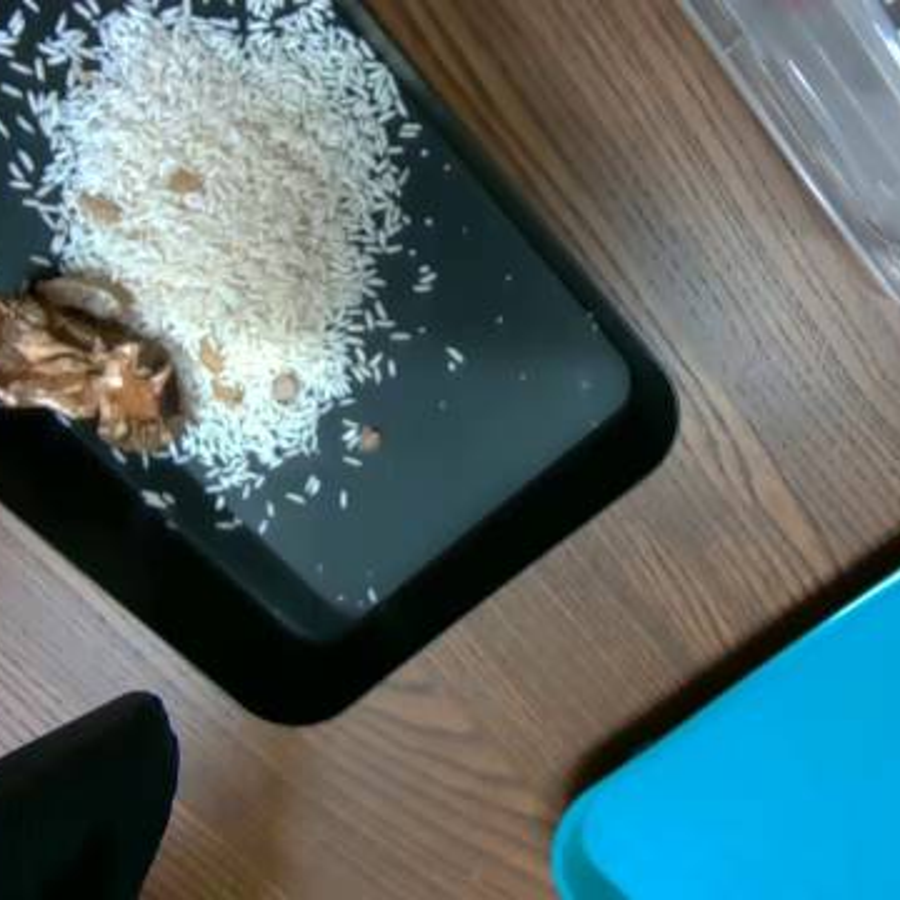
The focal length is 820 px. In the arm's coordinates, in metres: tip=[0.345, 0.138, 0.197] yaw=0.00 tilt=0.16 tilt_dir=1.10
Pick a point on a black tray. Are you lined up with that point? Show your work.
Black tray: at (526, 436)
Where the gripper would land: (524, 371)
Error right in the picture: about 0.000 m
Error up in the picture: about -0.024 m
Picture right, in the arm's axes = (cos(yaw), sin(yaw)) = (cos(0.00), sin(0.00)) = (1.000, 0.000)
Picture up, in the arm's axes = (-sin(yaw), cos(yaw)) = (0.000, 1.000)
Move = error right * picture right + error up * picture up = 0.000 * (1.000, 0.000) + (-0.024) * (0.000, 1.000) = (0.000, -0.024) m
Goal = tip + move = (0.345, 0.138) + (0.000, -0.024) = (0.345, 0.114) m
Distance to move = sqrt(0.000^2 + (-0.024)^2) = 0.024 m
Lined up (within 0.02 m)? 0.024 >= 0.02, so no
